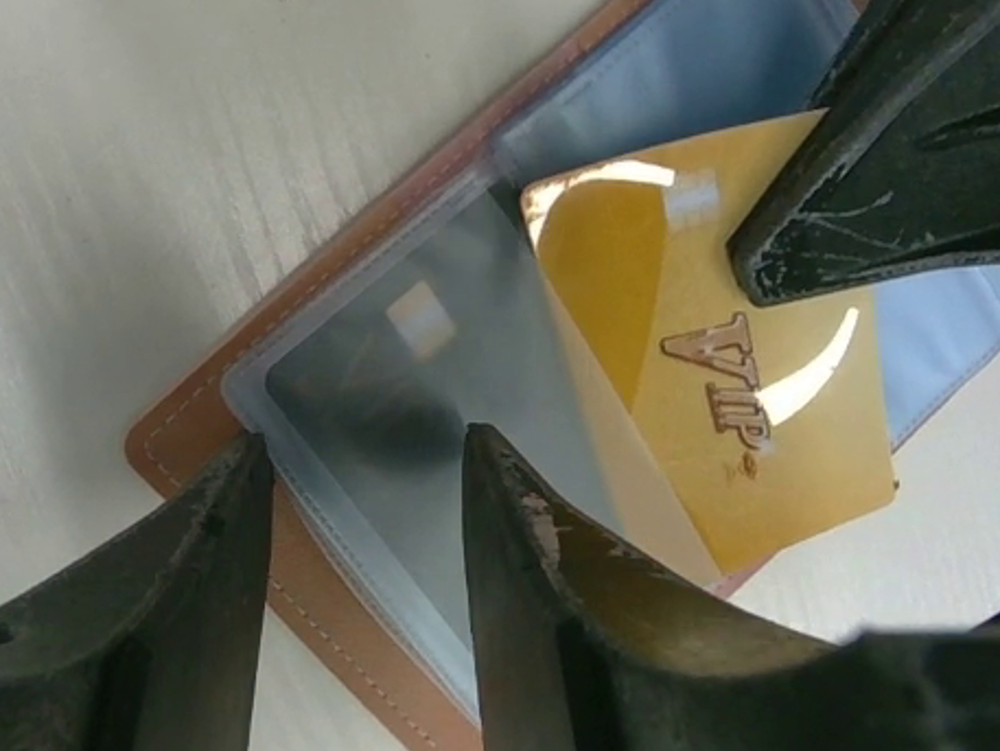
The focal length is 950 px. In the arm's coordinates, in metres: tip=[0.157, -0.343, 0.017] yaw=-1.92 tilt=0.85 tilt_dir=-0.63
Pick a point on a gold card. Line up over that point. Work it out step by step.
Gold card: at (745, 382)
Where the gripper would land: (349, 440)
Offset right in the picture: about 0.069 m
Offset up in the picture: about 0.008 m
Picture right, in the arm's axes = (cos(yaw), sin(yaw)) = (cos(-1.92), sin(-1.92)) = (-0.342, -0.940)
Picture up, in the arm's axes = (-sin(yaw), cos(yaw)) = (0.940, -0.342)
Move = offset right * picture right + offset up * picture up = 0.069 * (-0.342, -0.940) + 0.008 * (0.940, -0.342) = (-0.016, -0.068) m
Target = tip + move = (0.157, -0.343) + (-0.016, -0.068) = (0.141, -0.411) m
Distance to move = sqrt((-0.016)^2 + (-0.068)^2) = 0.070 m
Already lined up (within 0.02 m)? 0.070 >= 0.02, so no
